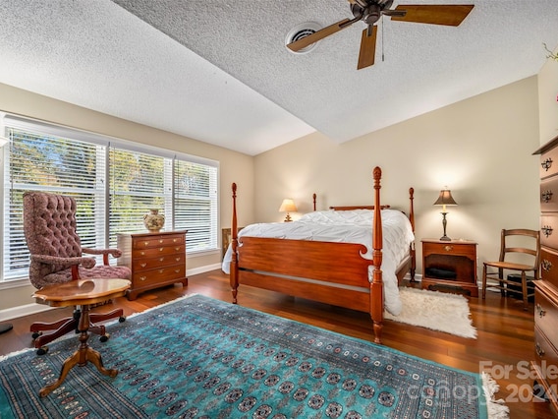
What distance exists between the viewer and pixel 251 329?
2.29 metres

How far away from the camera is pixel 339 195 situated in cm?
477

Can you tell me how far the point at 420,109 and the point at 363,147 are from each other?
3.30 ft

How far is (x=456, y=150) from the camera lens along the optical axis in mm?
3839

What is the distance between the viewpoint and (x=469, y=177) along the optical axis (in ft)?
12.4

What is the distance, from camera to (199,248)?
463 cm

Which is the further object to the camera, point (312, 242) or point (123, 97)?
point (123, 97)

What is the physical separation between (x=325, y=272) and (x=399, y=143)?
9.87 feet

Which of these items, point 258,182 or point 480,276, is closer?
point 480,276

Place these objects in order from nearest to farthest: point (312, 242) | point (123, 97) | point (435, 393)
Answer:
point (435, 393), point (312, 242), point (123, 97)

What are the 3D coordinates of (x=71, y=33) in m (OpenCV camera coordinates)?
(-1.76, -1.48, 1.95)

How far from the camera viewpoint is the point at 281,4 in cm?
176

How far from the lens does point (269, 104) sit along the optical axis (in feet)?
12.0

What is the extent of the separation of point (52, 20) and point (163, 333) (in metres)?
2.76

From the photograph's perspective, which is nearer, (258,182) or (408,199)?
(408,199)

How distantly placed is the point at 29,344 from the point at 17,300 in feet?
3.19

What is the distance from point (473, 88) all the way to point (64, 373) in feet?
17.3

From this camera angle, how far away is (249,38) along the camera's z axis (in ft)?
6.60

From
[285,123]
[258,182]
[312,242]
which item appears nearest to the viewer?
[312,242]

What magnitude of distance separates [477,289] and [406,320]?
1574mm

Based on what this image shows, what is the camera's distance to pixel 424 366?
5.82ft

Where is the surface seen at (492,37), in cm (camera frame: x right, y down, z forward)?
(208, -168, 250)

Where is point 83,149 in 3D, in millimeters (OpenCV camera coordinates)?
(-2613, -794, 3092)
